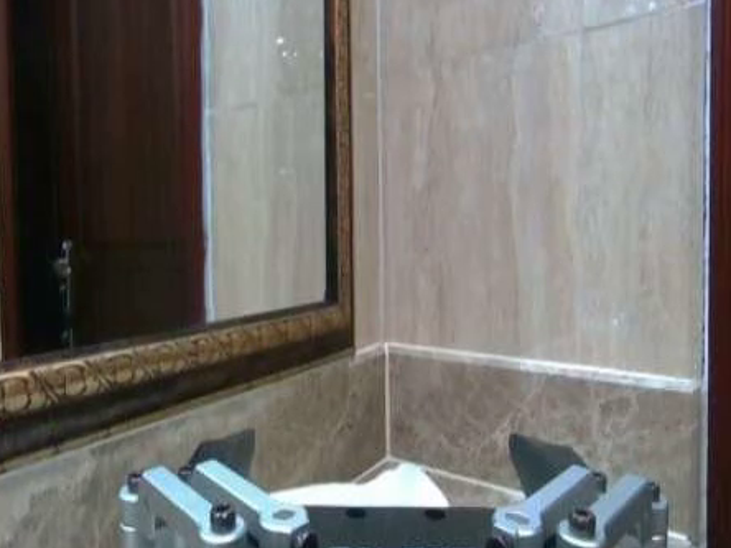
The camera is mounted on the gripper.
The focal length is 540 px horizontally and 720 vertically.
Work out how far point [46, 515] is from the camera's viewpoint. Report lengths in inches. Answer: Around 14.6 inches
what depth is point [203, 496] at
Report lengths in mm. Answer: Around 145 millimetres
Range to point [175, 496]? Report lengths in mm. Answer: Around 136 millimetres
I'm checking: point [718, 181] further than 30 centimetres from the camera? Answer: Yes
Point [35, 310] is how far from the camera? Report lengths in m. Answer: Around 1.329 metres
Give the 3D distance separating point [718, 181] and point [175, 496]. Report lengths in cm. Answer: Around 55.7 centimetres
